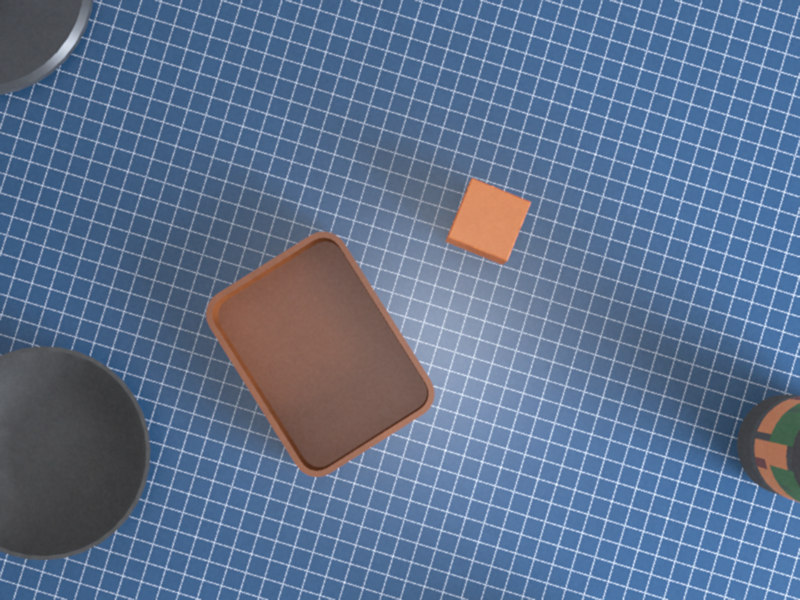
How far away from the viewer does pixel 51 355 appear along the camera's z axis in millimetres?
1083

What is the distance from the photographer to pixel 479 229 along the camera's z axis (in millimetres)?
1070

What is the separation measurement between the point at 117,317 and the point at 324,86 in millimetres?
235

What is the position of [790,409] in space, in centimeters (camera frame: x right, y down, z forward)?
(27.0, 7.6, 101.9)

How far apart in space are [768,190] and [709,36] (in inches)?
4.96

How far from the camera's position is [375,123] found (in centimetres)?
111.9

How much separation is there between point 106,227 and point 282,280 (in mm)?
139

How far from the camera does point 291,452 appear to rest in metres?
1.069

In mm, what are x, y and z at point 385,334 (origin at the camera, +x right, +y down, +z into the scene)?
(-11, 26, 1110)

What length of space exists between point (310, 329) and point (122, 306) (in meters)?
0.143

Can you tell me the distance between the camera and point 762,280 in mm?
1117

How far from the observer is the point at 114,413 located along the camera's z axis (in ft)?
3.603

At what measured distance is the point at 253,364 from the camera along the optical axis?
1108 mm

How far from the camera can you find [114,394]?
1.091m
